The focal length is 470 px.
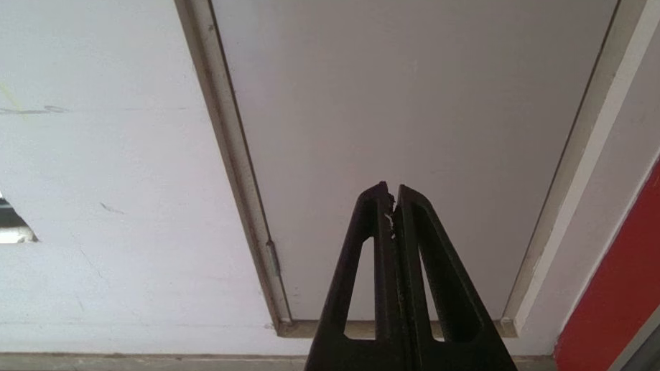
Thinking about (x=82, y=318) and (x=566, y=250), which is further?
(x=82, y=318)

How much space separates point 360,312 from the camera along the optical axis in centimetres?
106.9

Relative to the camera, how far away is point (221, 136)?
0.757 metres

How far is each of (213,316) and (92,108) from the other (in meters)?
0.550

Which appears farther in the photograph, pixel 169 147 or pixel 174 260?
pixel 174 260

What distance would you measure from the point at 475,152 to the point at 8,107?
0.724 meters

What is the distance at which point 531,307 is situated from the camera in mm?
970

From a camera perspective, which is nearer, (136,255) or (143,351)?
(136,255)

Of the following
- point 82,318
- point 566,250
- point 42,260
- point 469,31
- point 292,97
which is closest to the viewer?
point 469,31

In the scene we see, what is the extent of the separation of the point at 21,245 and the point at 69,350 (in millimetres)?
432

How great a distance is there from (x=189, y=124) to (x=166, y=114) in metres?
0.035

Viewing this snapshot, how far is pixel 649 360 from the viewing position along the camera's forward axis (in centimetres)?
73.4

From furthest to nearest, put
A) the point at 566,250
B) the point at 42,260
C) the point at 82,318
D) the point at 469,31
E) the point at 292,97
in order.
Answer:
the point at 82,318 > the point at 42,260 > the point at 566,250 > the point at 292,97 > the point at 469,31

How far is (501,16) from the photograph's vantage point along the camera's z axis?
618 mm

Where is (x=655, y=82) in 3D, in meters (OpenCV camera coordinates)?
(0.436, -0.139, 0.619)

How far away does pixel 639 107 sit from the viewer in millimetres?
646

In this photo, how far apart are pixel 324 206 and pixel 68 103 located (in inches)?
17.13

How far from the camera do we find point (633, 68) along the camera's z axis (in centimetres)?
61.9

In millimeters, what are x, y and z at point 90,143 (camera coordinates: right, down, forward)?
(-381, -65, 769)

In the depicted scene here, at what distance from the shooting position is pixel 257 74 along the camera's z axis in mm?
701

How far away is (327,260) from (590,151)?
51.8cm

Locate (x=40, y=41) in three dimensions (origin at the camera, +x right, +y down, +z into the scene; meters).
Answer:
(-0.390, -0.192, 0.662)

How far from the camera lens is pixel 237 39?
0.671 meters
